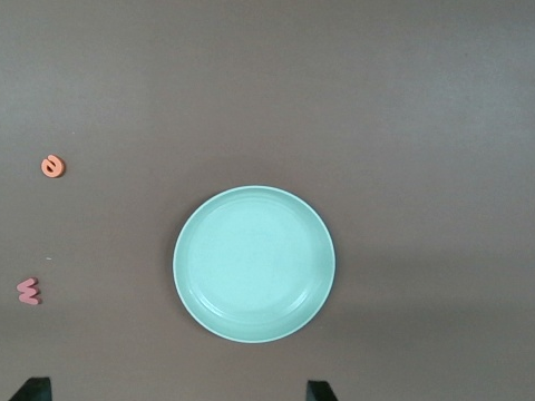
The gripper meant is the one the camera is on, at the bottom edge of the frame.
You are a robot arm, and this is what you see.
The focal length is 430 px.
how far ahead along the gripper direction is the green plate seen at (x=254, y=264) Approx. 38.4 cm.
Sideways distance, fingertips to the green plate seen at (x=254, y=264)? Best guess: 7.0 cm to the right.
